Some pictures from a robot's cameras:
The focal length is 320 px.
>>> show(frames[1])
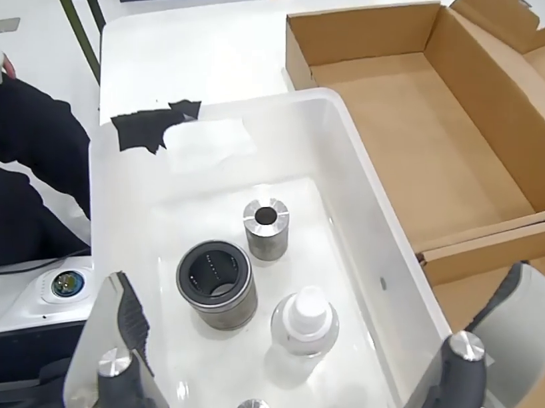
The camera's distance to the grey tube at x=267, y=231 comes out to 10 inches.
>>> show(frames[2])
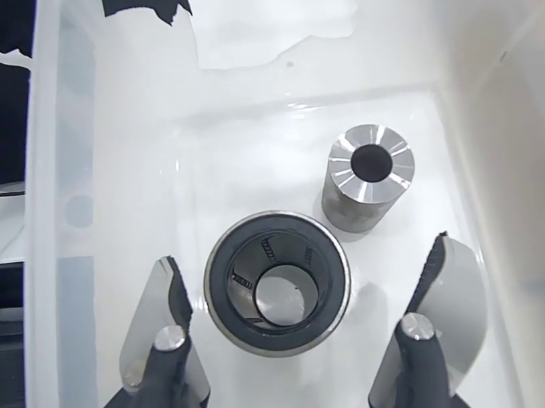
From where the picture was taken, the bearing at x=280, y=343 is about 4 inches away.
